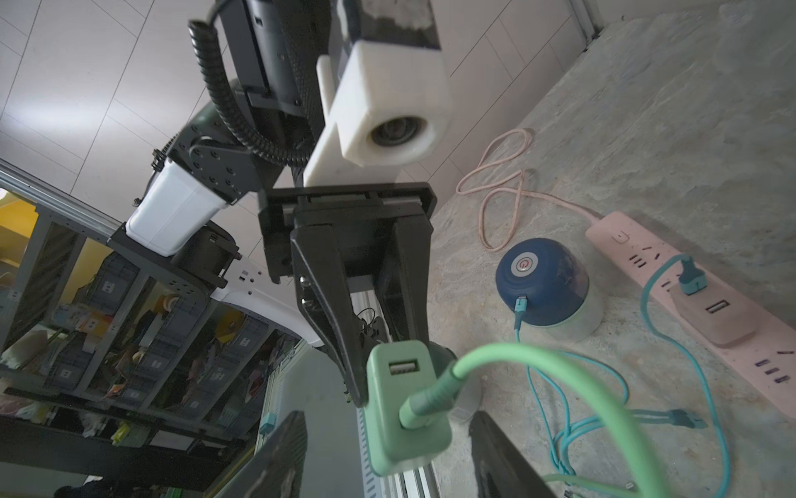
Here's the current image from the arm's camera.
the pink power strip @ 646,254 fingertip range: 0.359 m
